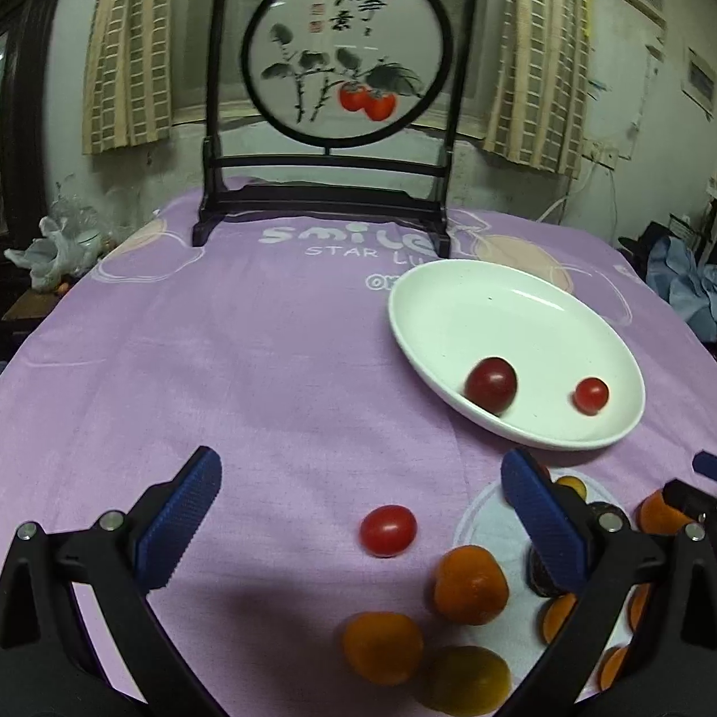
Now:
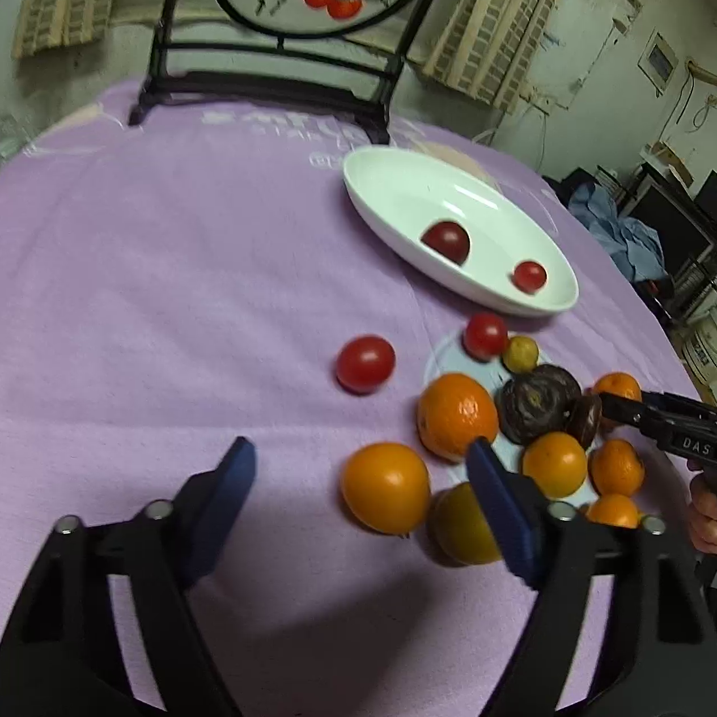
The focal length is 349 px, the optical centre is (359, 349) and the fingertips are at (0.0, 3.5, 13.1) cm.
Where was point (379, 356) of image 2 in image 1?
[400, 526]
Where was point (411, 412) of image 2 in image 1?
[433, 572]
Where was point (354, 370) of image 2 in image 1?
[375, 538]
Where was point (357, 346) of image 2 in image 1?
[379, 517]
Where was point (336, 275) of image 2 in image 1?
[376, 428]
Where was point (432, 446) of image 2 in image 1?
[441, 610]
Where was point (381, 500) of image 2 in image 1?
[371, 661]
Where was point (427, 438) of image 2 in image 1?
[437, 604]
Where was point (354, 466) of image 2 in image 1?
[352, 631]
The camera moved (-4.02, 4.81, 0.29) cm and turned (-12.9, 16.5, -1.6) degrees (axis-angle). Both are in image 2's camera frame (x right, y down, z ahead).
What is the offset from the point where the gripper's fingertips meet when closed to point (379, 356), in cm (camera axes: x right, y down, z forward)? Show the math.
Same point in image 1: (400, 526)
Lens distortion: noticeable, but triangulation still works here
Corrected for the turn = (400, 526) rotated by (12.9, -16.5, 1.6) degrees = (296, 436)
Shift in x = 296 - 379 = -83 px
Pixels from centre = 296 - 359 = -63 px
Depth = (focal length * move right - pixels from centre * move ahead) / shift = (349 * (-4.02) - (-63) * 0.29) / (-83) = (-1402.98 - (-18.27)) / (-83) = -1384.71 / (-83) = 16.7 cm
Right of the camera = (x - centre x) * depth / focal length = (379 - 359) * 16.7 / 349 = 1.0 cm
Down from the camera = (y - centre y) * depth / focal length = (356 - 349) * 16.7 / 349 = 0.3 cm
Offset = (right, down, depth) - fingertips = (1.0, 0.3, 16.7) - (0.0, 3.5, 13.1) = (1.0, -3.2, 3.6) cm
Between the fingers? no
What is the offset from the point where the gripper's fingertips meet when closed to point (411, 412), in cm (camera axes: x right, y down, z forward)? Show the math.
Same point in image 1: (433, 572)
Lens distortion: too large to triangulate
Depth by eye: about 18.0 cm
Right of the camera = (x - centre x) * depth / focal length = (411 - 359) * 18.0 / 349 = 2.7 cm
Down from the camera = (y - centre y) * depth / focal length = (412 - 349) * 18.0 / 349 = 3.2 cm
Offset = (right, down, depth) - fingertips = (2.7, 3.2, 18.0) - (0.0, 3.5, 13.1) = (2.7, -0.3, 4.9) cm
Between the fingers? no
